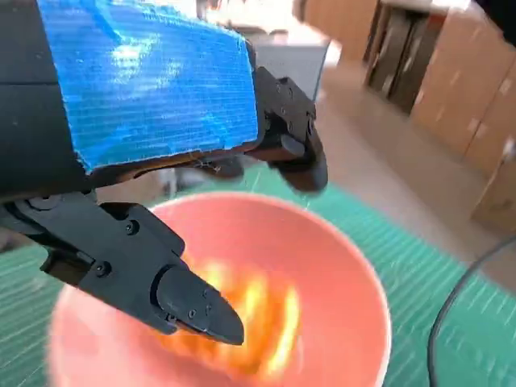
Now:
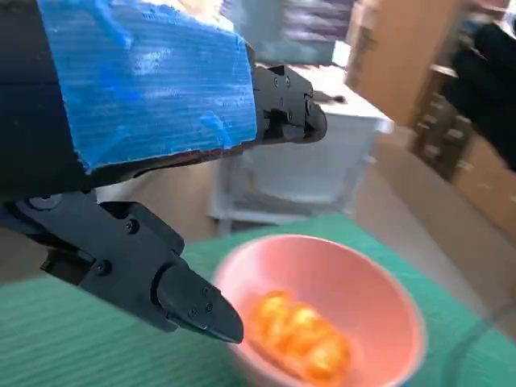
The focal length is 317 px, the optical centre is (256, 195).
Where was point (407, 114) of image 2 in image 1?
[358, 48]
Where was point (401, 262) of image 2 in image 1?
[360, 207]
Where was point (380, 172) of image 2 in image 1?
[336, 113]
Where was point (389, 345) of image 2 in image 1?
[345, 336]
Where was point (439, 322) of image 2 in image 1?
[408, 277]
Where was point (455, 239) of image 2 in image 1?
[415, 171]
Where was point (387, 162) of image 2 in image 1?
[343, 102]
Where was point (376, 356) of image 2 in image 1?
[328, 354]
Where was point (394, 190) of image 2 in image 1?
[352, 130]
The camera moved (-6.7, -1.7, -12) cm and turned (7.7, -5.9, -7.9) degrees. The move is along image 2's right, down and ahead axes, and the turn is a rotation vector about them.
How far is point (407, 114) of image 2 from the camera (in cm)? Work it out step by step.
In image 1: (358, 48)
Lens distortion: small
Without the rotation = (358, 48) rotated by (-7.7, 5.9, 7.9) degrees = (406, 109)
Disparity in y = 109 − 114 = -5 px, too small to triangulate
Estimated depth ≈ 367.2 cm
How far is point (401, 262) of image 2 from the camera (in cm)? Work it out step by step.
In image 1: (360, 207)
Lens distortion: small
Without the rotation = (360, 207) rotated by (-7.7, 5.9, 7.9) degrees = (394, 269)
Disparity in x = 394 − 401 = -7 px, too small to triangulate
Estimated depth ≈ 53.4 cm
